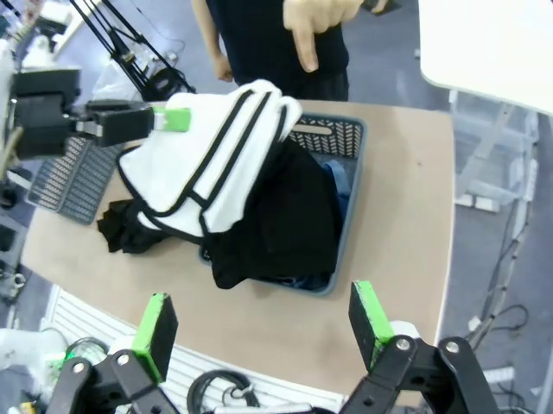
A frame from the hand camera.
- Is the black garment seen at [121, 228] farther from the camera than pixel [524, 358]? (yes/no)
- no
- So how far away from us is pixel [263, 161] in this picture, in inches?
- 12.4 in
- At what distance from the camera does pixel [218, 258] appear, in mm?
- 429 mm
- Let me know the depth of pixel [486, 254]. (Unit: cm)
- 125.6 cm
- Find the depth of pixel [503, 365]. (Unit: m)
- 1.050 m
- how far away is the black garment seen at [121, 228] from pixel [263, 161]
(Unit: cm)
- 51.1 cm
